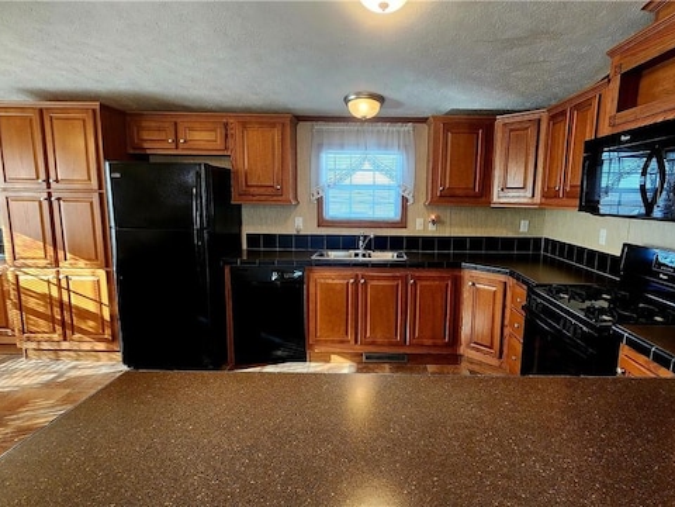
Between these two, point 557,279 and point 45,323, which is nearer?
point 557,279

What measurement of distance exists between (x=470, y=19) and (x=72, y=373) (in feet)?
12.2

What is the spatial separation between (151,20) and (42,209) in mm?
2266

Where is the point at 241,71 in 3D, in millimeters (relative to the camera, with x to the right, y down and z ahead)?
(-560, -1092, 2306)

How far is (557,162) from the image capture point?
2443mm

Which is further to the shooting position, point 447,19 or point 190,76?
point 190,76

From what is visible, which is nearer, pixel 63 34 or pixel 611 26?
pixel 611 26

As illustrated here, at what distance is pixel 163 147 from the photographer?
11.0ft

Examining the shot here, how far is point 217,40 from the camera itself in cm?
190

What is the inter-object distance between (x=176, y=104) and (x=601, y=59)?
2970 millimetres

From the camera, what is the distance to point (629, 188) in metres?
1.59

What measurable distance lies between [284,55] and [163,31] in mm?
573

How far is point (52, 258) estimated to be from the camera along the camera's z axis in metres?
3.32

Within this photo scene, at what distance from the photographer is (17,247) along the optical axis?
3327 mm

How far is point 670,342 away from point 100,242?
3740 mm

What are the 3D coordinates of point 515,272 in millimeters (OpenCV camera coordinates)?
(1309, 138, 2615)

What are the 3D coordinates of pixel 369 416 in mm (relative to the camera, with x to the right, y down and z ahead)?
(77, 368, 844)

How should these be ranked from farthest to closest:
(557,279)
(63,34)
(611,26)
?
(557,279), (63,34), (611,26)

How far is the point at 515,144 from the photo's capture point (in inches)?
112

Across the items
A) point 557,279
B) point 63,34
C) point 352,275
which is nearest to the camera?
point 63,34

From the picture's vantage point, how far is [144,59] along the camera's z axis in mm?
2198

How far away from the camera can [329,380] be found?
1.03 m

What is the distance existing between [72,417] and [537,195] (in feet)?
9.39
